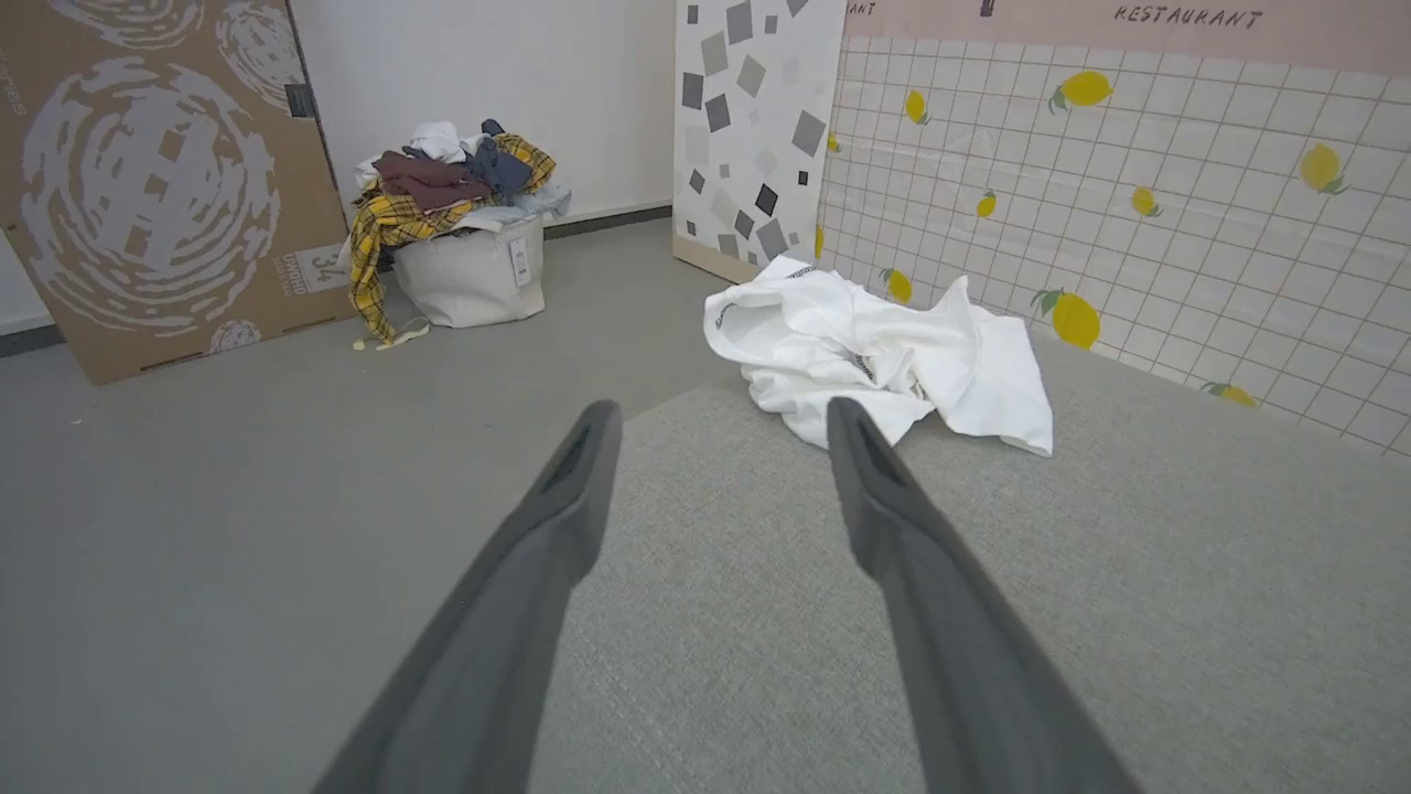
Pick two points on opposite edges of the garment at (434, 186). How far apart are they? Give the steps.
Actual size ≈ 21.1 cm
Endpoints: (380, 175), (483, 197)
Size in the image = √((483 − 380)² + (197 − 175)²) = 105 px
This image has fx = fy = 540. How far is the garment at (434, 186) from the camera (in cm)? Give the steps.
Depth = focal length × actual size ÷ size in the image = 540 × 21.1 ÷ 105 = 108.5 cm
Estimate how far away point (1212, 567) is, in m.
0.267
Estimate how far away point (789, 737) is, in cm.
21.4
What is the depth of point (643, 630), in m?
0.258
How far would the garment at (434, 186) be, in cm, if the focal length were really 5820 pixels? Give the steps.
Depth = focal length × actual size ÷ size in the image = 5820 × 21.1 ÷ 105 = 1169.5 cm
